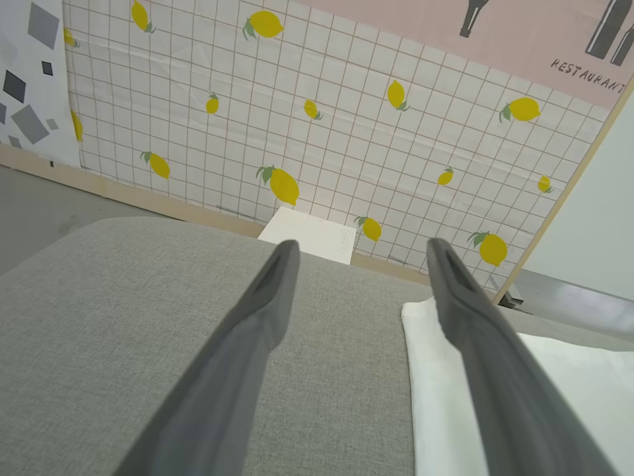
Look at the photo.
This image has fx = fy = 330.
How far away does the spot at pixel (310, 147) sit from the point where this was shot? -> 30.6 in.
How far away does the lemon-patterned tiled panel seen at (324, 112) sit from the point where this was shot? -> 28.7 in.
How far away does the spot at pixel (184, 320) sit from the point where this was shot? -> 10.3 in.
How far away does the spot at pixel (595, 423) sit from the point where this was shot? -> 9.5 in.
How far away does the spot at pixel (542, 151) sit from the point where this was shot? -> 26.5 in.
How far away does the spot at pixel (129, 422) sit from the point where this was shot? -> 7.6 in.
